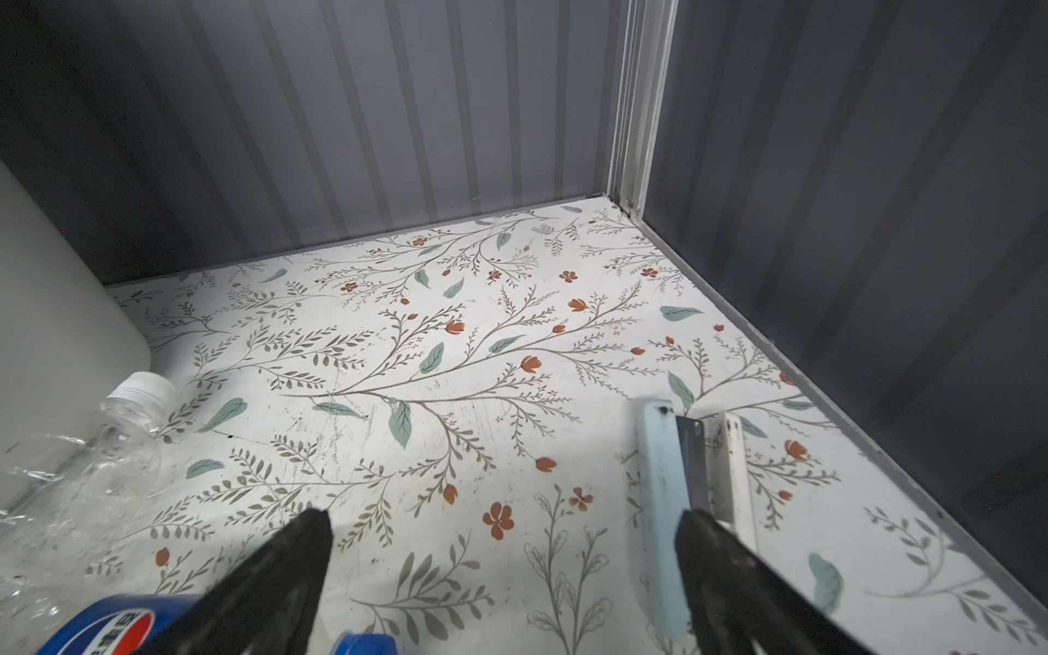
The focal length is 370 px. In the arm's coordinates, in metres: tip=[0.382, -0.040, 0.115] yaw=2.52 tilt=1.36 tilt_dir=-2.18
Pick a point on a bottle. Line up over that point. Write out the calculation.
Bottle: pixel (74, 508)
Spot straight below the gripper: (516, 641)
Offset right in the image ≈ -0.262 m
Offset up in the image ≈ 0.065 m
Image right, in the arm's axes = (cos(yaw), sin(yaw)) = (cos(2.52), sin(2.52)) = (-0.813, 0.582)
Image up, in the arm's axes = (-sin(yaw), cos(yaw)) = (-0.582, -0.813)
Move = offset right · image right + offset up · image up = -0.262 · (-0.813, 0.582) + 0.065 · (-0.582, -0.813) = (0.175, -0.205) m
Goal = tip + move = (0.382, -0.040) + (0.175, -0.205) = (0.557, -0.245) m
Distance to move = √(0.175² + (-0.205)²) = 0.270 m
Lined up already (within 0.02 m)? 0.270 ≥ 0.02, so no
